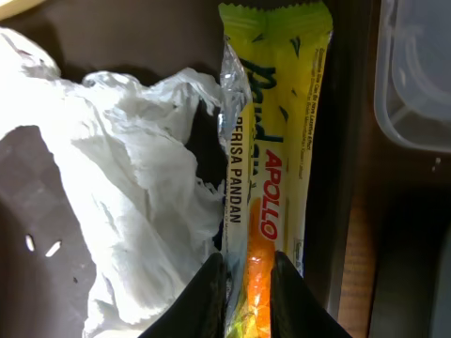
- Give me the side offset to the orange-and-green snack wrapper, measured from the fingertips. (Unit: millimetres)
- 12mm right.
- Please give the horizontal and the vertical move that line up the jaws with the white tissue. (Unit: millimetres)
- 41mm left, then 44mm up.
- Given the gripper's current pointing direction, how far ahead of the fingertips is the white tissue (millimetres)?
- 22mm.
